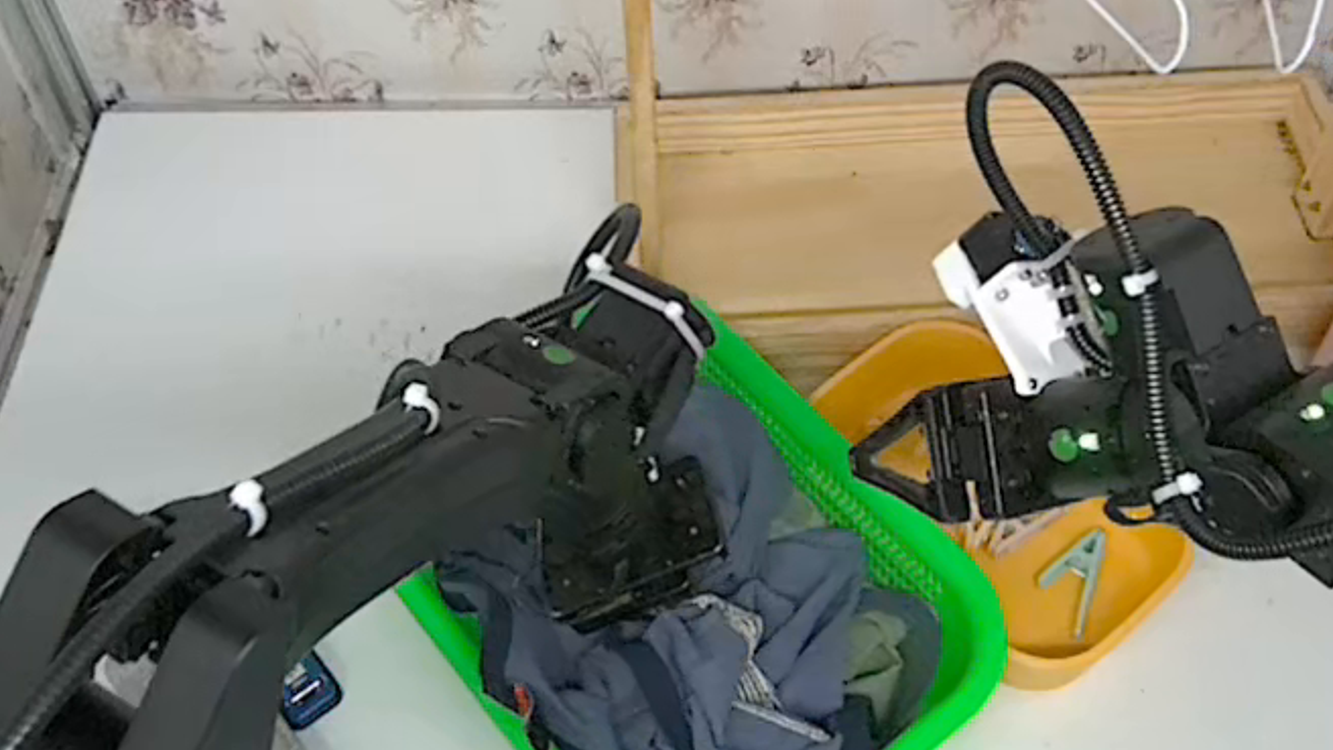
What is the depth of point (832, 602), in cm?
86.7
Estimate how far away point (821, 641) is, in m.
0.851
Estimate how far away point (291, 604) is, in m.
0.490
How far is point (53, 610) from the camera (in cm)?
47.7
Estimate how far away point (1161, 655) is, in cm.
91.8
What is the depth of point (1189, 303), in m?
0.619
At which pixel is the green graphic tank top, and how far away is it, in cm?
(897, 635), 88.0 cm
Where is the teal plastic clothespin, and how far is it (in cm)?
(1082, 559), 95.4 cm
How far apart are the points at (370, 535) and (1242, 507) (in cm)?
33.1
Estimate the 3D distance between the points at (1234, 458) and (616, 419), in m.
0.266
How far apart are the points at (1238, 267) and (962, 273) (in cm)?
15.5
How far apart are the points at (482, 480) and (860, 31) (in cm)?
71.3
